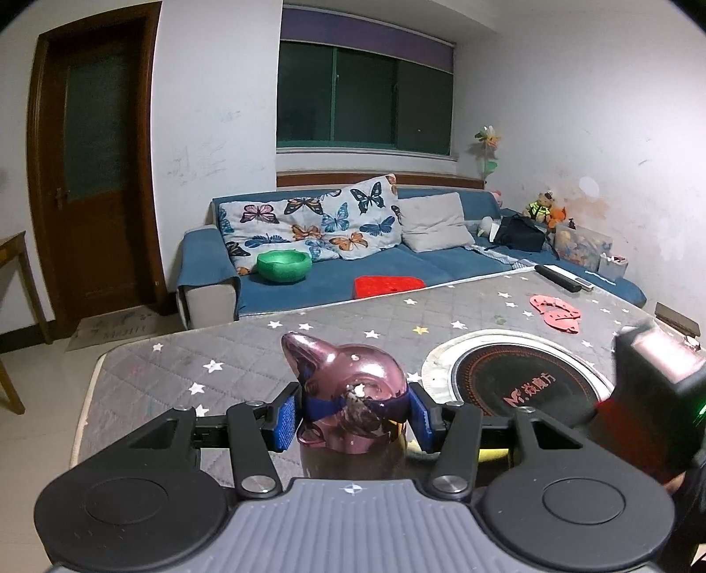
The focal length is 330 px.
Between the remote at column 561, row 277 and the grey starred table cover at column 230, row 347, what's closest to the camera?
the grey starred table cover

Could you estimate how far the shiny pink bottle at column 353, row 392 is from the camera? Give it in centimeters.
roughly 12.2 centimeters

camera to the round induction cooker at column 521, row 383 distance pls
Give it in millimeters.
roughly 385 millimeters

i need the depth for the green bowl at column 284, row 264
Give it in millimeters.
roughly 1445 millimeters

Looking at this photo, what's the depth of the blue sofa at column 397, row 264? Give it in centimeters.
roughly 183.4 centimeters

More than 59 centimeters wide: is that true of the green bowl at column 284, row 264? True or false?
false

